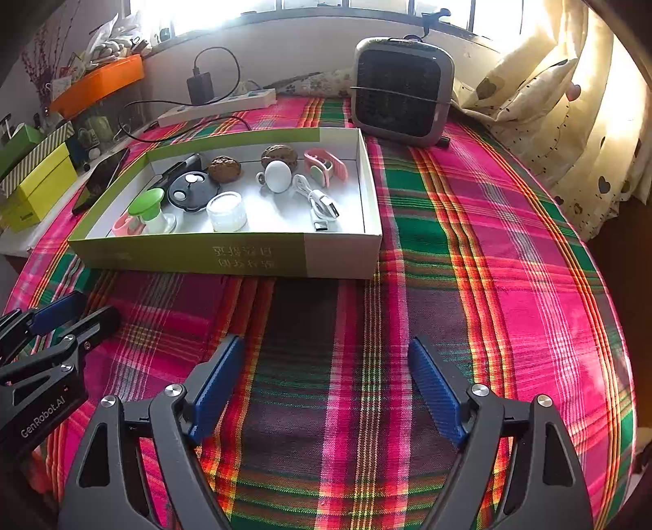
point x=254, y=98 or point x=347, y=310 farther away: Point x=254, y=98
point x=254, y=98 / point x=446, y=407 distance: 49 cm
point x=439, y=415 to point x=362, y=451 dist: 4 cm
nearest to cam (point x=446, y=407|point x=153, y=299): Point x=446, y=407
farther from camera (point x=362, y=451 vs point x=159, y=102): Point x=159, y=102
